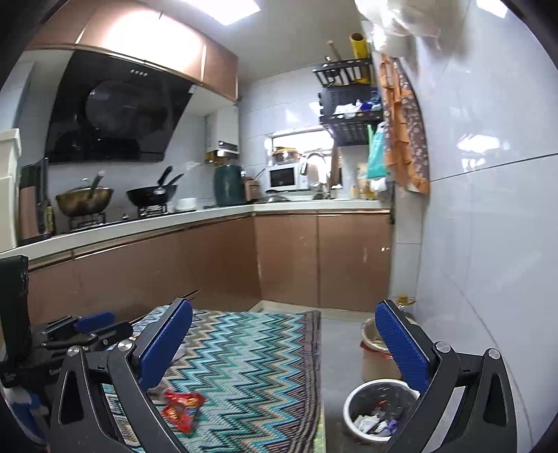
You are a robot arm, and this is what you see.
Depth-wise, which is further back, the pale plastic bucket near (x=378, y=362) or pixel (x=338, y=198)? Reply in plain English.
As for the pale plastic bucket near (x=378, y=362) and pixel (x=338, y=198), the farther away is pixel (x=338, y=198).
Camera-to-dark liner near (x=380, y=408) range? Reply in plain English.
As far as I can tell, the dark liner near (x=380, y=408) is 19.6 inches from the camera.
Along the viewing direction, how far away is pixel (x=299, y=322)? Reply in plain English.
Along the camera's viewing axis, pixel (x=299, y=322) is 23.9 inches out.
